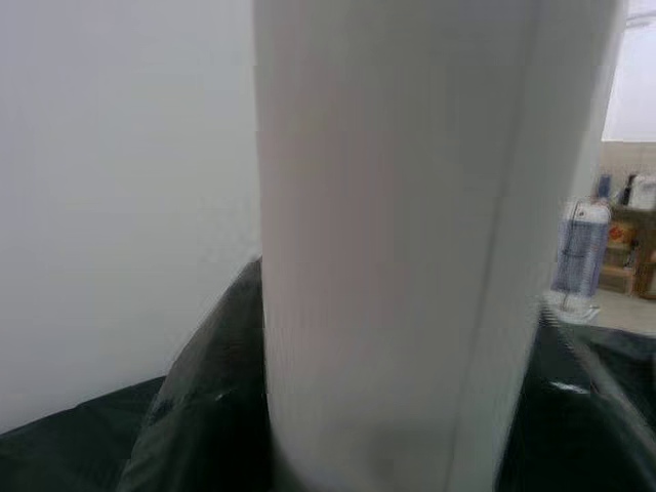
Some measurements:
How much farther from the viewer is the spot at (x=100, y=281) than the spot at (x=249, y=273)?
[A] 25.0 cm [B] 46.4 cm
B
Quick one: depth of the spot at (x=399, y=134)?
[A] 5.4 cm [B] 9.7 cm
A
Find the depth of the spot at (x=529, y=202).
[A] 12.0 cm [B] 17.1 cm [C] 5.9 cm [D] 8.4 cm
C
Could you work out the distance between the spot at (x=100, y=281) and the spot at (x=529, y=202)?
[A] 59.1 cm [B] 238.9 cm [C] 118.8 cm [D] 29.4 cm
A
